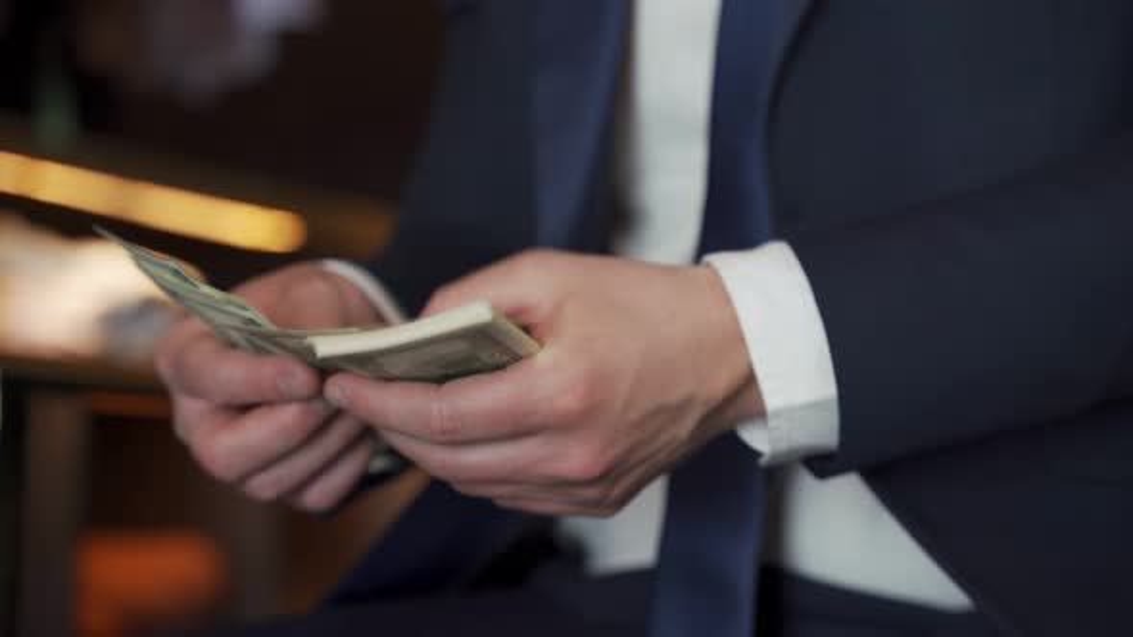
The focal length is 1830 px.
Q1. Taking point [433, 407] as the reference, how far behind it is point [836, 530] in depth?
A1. roughly 4.8 in

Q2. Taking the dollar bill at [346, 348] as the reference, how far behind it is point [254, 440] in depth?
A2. roughly 6.2 in

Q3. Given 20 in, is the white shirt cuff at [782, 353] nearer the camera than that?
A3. nope

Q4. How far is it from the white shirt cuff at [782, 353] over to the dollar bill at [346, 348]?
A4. roughly 6.0 in

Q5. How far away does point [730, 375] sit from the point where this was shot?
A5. roughly 24.4 in

